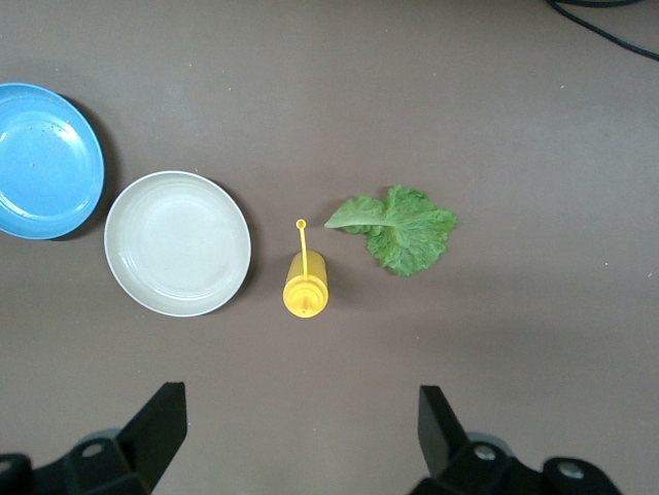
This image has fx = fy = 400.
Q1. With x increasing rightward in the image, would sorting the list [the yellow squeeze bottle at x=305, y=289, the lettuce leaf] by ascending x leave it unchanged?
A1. Yes.

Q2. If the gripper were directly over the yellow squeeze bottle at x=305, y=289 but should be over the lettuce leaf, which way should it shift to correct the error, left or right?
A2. Right.

